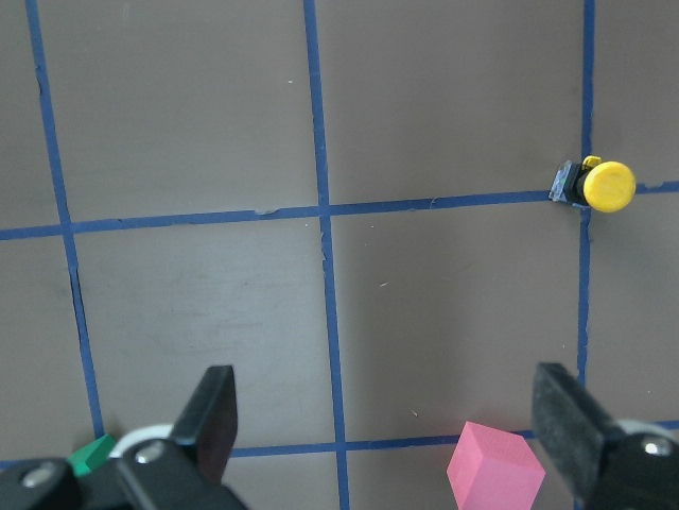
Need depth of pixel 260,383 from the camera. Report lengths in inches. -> Approximately 19.2 inches.
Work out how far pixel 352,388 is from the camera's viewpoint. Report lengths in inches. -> Approximately 19.2 inches.
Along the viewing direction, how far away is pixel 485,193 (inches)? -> Approximately 17.8 inches.
